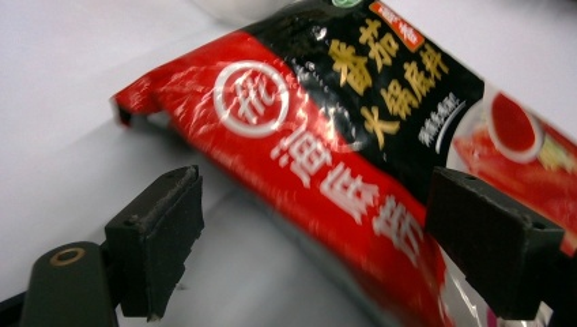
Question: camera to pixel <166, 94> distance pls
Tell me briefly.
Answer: It's 3.7 inches away.

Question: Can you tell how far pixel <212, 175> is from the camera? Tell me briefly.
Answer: About 4.7 inches.

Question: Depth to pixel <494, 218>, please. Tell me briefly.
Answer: That's 2.6 inches.

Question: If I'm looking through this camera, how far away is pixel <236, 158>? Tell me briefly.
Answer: Pixel <236, 158> sits about 3.7 inches away.

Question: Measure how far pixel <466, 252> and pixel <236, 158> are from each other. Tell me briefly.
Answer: I'd say 2.7 inches.

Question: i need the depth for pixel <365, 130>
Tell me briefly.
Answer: I'd say 4.7 inches.

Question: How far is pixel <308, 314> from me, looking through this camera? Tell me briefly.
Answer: Close to 4.1 inches.

